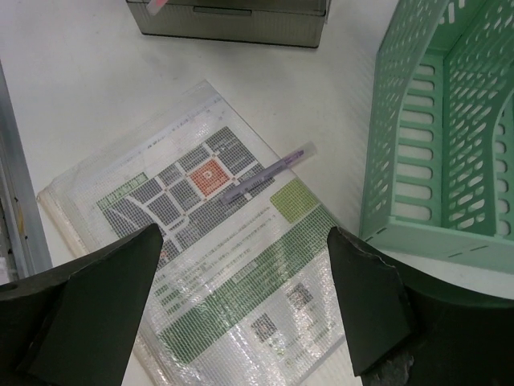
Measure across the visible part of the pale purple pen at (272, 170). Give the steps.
True span ≈ 12.3 cm
Opposite edges: (220, 200), (314, 147)
Apparent span = √((314 − 220)² + (200 − 147)²) = 108 px
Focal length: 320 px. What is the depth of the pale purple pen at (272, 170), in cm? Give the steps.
Distance from the camera = focal length × true span ÷ apparent span = 320 × 12.3 ÷ 108 = 36.4 cm
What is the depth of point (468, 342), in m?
0.06
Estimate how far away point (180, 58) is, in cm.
41.3
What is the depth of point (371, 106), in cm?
37.9
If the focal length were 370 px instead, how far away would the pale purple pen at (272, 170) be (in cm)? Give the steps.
Distance from the camera = focal length × true span ÷ apparent span = 370 × 12.3 ÷ 108 = 42.1 cm
